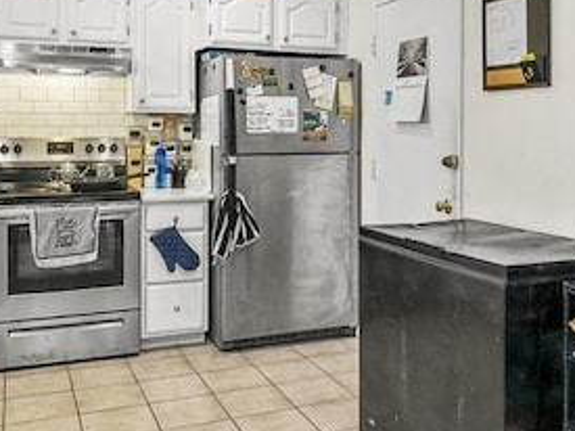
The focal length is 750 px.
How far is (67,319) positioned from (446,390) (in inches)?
94.1

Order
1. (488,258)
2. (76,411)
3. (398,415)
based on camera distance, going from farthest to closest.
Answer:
(76,411) → (398,415) → (488,258)

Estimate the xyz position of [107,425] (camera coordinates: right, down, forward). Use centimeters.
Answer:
(-79, 92, 344)

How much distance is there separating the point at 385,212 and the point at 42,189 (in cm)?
204

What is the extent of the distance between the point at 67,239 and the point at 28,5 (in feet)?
4.56

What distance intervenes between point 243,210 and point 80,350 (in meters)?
1.18

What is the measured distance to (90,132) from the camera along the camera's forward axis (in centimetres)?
479

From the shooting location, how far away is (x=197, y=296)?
14.8ft

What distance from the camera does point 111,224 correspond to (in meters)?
4.25

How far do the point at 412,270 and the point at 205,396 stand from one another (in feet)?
4.79

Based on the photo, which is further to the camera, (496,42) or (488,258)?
(496,42)

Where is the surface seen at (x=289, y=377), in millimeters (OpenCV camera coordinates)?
(16, 843, 4022)

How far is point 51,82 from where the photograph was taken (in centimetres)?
466

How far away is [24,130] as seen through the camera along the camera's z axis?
4.65 m

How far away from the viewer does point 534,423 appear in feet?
7.86

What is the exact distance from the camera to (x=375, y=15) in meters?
4.29

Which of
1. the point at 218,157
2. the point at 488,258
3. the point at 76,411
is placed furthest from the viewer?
the point at 218,157

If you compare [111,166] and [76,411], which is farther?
[111,166]

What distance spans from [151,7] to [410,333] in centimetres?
276

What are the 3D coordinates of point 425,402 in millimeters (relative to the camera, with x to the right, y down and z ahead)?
(504, 673, 2763)

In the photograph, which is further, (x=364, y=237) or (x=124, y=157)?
(x=124, y=157)

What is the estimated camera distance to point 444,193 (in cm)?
365

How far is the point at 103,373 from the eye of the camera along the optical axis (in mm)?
4129
